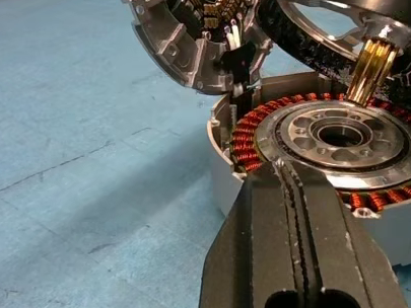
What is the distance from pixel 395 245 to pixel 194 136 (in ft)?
0.356

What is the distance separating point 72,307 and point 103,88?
0.153 meters

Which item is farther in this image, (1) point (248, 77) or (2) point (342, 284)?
(1) point (248, 77)

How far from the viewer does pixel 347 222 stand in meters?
0.069

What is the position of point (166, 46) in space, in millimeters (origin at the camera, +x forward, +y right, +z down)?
(128, -12, -34)

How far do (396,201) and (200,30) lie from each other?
8.8 centimetres

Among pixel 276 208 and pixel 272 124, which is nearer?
pixel 276 208

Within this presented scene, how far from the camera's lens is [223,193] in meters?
0.133

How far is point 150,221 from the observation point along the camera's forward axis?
14.9 cm

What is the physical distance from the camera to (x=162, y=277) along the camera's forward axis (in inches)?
5.01

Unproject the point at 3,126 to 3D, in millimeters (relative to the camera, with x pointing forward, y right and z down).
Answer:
(216, -103, -14)

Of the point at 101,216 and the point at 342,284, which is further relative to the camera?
the point at 101,216

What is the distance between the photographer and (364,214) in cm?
11.0

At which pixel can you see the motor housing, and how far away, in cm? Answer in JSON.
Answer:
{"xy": [356, 176], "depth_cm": 12.1}

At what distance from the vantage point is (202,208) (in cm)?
15.2

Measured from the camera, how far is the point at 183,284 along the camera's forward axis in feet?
0.408

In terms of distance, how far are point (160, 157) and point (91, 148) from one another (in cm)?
3.5

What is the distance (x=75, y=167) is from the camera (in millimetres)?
180
